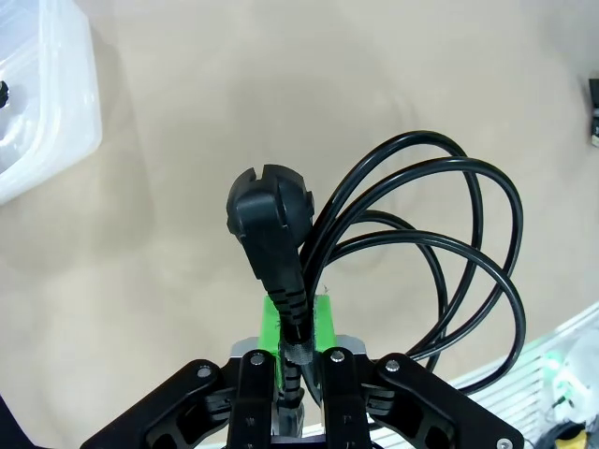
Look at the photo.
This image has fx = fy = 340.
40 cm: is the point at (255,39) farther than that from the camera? no
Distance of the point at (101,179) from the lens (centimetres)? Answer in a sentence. From where the picture was taken, the point at (101,179) is about 30.0 cm away.
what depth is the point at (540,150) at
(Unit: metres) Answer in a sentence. From where the picture was taken, the point at (540,150) is about 0.300 m away.
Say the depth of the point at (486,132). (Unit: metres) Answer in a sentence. In this image, the depth of the point at (486,132) is roughly 0.297 m.
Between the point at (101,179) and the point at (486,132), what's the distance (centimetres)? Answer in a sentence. The real-world distance between the point at (101,179) and the point at (486,132) is approximately 39.1 cm.
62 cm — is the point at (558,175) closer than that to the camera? yes
